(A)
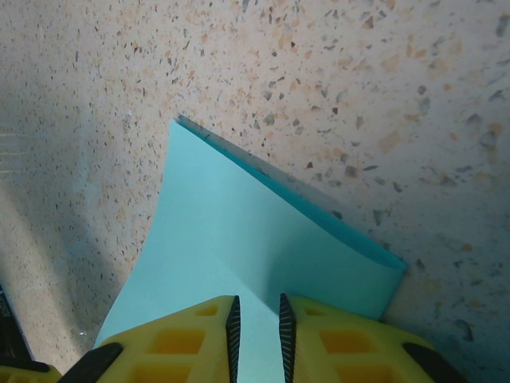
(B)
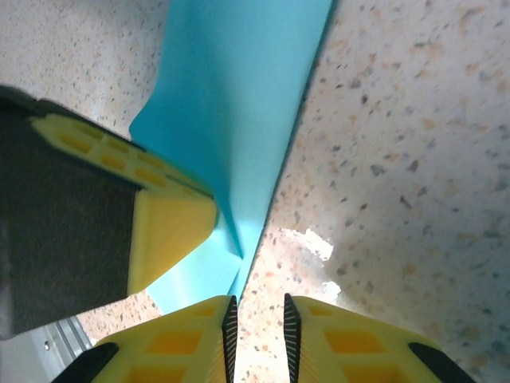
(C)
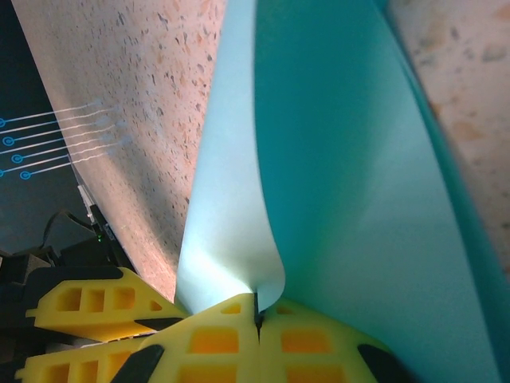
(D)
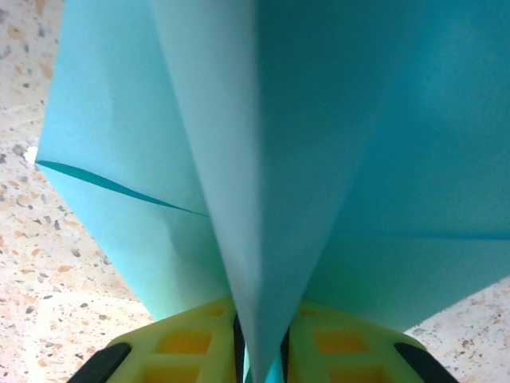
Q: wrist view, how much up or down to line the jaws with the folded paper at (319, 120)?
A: Target offset 5.7 centimeters up.
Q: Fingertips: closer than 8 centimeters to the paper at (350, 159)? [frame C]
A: yes
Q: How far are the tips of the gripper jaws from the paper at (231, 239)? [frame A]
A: Roughly 2.5 centimeters.
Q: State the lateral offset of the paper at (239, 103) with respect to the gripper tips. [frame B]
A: Something like 0.8 centimeters left.
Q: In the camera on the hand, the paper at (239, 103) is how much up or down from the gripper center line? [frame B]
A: Just 5.0 centimeters up.
